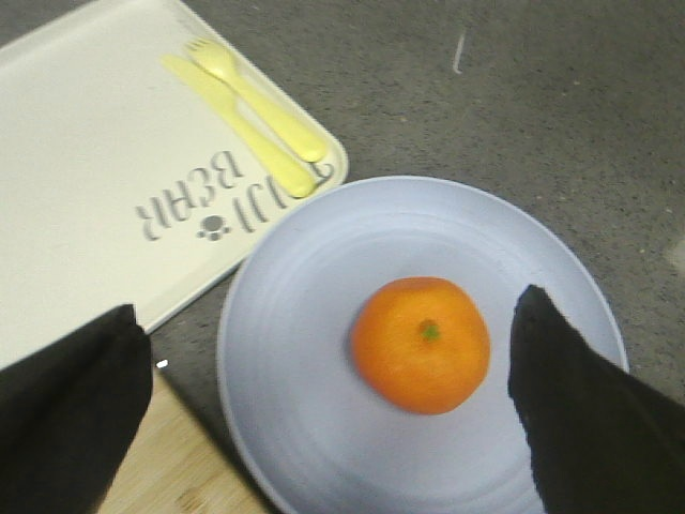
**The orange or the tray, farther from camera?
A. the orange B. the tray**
B. the tray

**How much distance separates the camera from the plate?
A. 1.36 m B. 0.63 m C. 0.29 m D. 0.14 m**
C. 0.29 m

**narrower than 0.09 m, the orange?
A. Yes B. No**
A. Yes

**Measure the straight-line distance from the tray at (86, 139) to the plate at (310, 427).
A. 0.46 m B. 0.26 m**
B. 0.26 m

